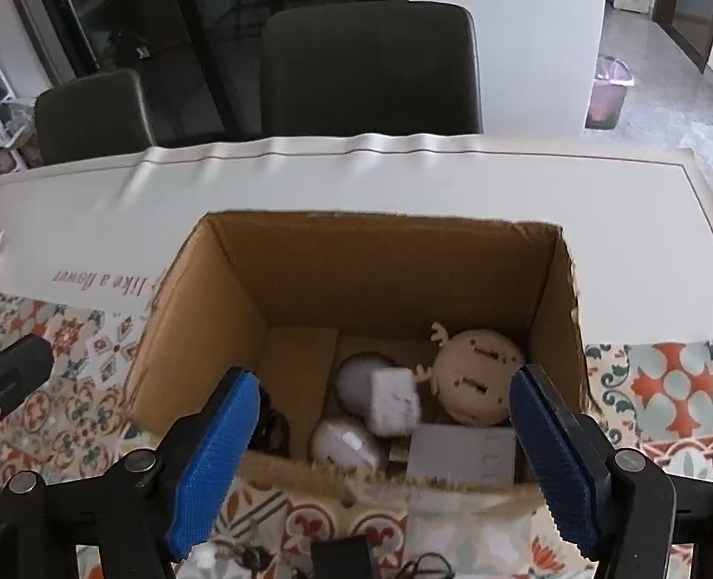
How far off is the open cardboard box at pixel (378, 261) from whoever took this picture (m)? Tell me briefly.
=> Roughly 0.288m from the viewpoint.
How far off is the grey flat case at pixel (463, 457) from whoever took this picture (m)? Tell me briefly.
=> Roughly 0.279m from the viewpoint.
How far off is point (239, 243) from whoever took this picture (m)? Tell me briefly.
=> Roughly 0.299m from the viewpoint.
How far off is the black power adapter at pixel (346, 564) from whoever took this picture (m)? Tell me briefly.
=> Roughly 0.253m from the viewpoint.
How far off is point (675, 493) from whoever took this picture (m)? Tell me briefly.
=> Roughly 0.061m from the viewpoint.
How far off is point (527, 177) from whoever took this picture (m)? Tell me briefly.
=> Roughly 0.469m from the viewpoint.
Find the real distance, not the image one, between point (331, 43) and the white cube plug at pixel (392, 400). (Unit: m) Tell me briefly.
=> 0.589m
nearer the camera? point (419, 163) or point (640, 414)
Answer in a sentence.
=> Pretty sure it's point (640, 414).
